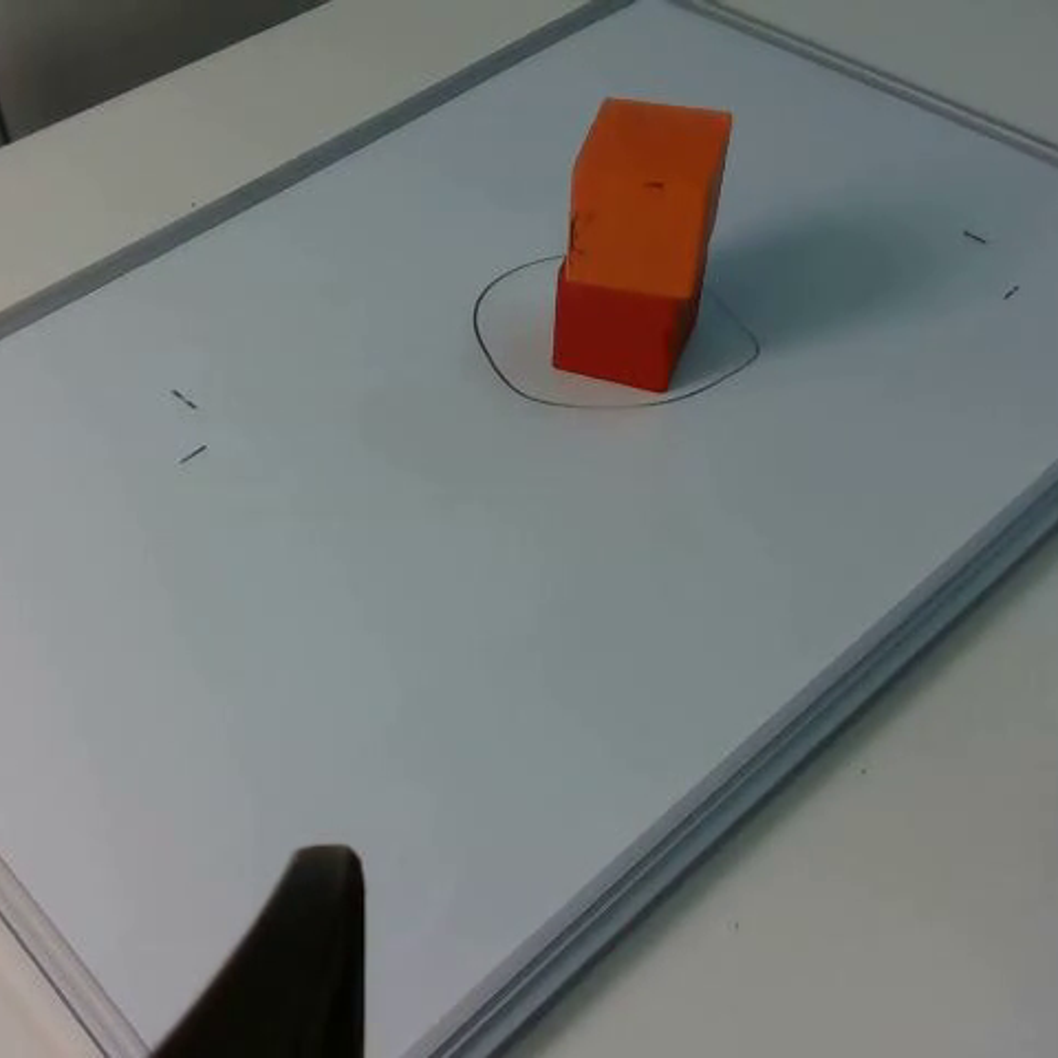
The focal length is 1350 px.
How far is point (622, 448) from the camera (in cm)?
54.6
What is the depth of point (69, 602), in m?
0.510
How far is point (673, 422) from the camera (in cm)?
55.5
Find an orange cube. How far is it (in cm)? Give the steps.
Pixel: (653, 197)
Edges: (610, 383), (660, 103)
Span in pixels = sqrt((660 - 610)**2 + (383 - 103)**2) = 284 px
Real span ~ 11.2 cm
Depth = focal length * real span / span in pixels = 1350 * 11.2 / 284 = 53.2 cm
